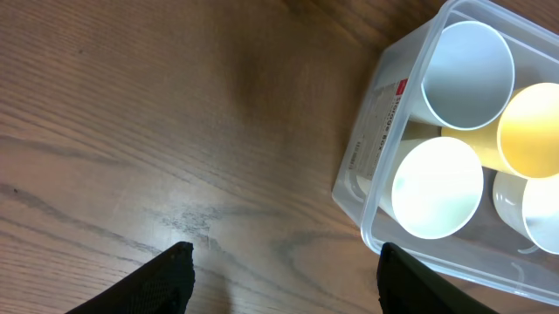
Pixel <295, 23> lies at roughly 10 inches from the camera.
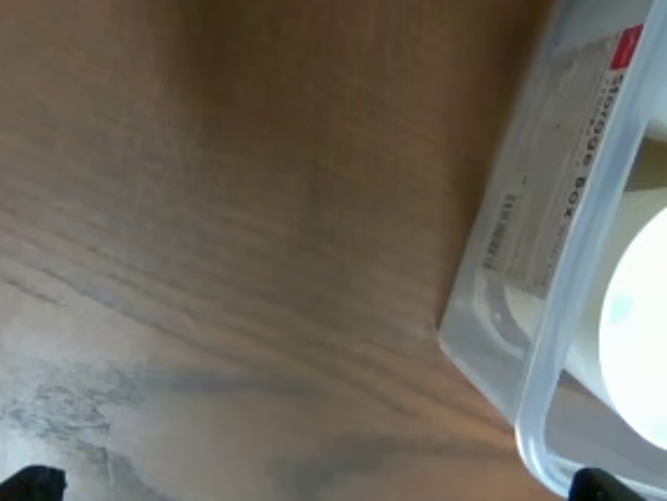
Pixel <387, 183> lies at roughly 11 inches from the camera.
